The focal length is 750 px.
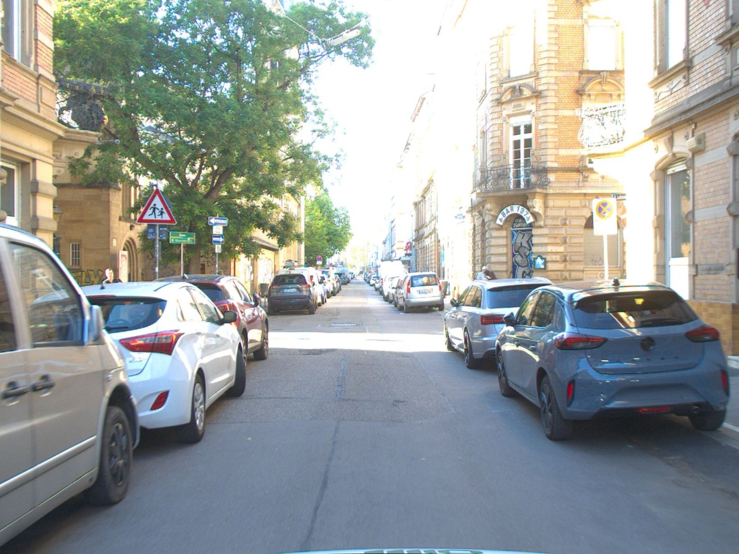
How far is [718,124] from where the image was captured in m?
11.9

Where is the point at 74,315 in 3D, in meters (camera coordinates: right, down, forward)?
(-1.84, 0.23, 4.68)

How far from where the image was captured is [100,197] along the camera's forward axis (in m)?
33.2

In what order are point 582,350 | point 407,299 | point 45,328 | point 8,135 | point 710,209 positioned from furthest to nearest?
point 407,299 > point 8,135 > point 710,209 > point 582,350 > point 45,328

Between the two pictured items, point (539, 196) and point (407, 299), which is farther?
point (407, 299)

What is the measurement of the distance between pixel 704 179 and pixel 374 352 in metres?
6.67

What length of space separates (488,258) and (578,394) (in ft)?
83.0

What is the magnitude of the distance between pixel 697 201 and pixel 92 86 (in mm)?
12139

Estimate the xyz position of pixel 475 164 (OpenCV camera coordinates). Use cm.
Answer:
(540, -542, 3763)

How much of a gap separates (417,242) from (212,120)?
158ft

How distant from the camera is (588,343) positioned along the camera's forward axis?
6.92 metres

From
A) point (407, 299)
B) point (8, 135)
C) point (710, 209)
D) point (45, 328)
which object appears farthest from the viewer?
point (407, 299)

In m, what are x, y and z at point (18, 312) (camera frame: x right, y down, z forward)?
(-1.78, 0.17, 3.83)

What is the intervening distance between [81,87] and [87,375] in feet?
41.5

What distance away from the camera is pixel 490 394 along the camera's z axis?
9.67 metres

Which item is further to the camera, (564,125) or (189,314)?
(564,125)

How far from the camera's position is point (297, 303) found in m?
29.6

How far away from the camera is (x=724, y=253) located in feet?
38.8

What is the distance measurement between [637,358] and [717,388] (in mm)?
775

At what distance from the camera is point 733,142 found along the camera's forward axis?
1144 centimetres

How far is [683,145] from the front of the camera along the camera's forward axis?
13187mm

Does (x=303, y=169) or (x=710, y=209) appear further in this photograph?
(x=303, y=169)

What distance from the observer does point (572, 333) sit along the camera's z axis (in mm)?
6935
